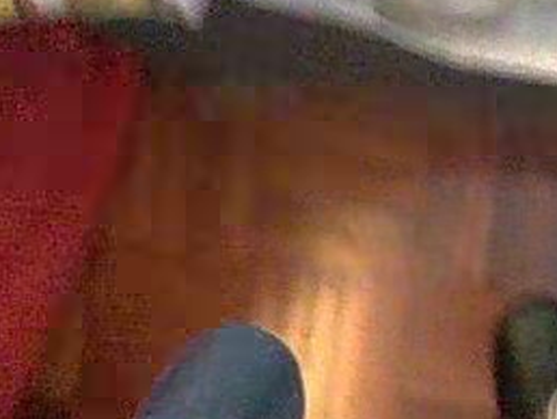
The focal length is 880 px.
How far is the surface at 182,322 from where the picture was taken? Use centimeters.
67.3 cm.
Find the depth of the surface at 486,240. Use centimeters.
62.4 cm, roughly.
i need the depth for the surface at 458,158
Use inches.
24.9 in or so.
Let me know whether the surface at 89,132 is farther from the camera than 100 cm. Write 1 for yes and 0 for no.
0
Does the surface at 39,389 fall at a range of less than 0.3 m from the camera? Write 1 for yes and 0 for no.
0
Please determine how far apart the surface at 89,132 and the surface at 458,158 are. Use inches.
Just about 10.0 in.
